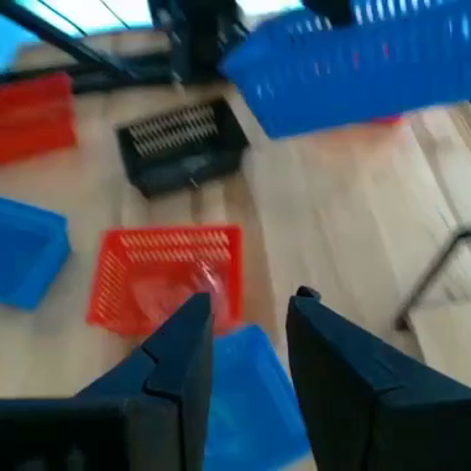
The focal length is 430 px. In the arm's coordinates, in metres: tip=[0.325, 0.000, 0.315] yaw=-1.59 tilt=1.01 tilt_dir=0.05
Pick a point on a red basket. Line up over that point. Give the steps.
Red basket: at (165, 272)
Where the gripper would land: below the image
Error right in the image ≈ -0.100 m
Error up in the image ≈ 0.214 m
Image right, in the arm's axes = (cos(yaw), sin(yaw)) = (cos(-1.59), sin(-1.59)) = (-0.019, -1.000)
Image up, in the arm's axes = (-sin(yaw), cos(yaw)) = (1.000, -0.019)
Move = error right × image right + error up × image up = -0.100 × (-0.019, -1.000) + 0.214 × (1.000, -0.019) = (0.216, 0.096) m
Target = tip + move = (0.325, 0.000) + (0.216, 0.096) = (0.541, 0.096) m
Length of the move = √(0.216² + 0.096²) = 0.236 m
Lined up already (within 0.02 m)? 0.236 ≥ 0.02, so no
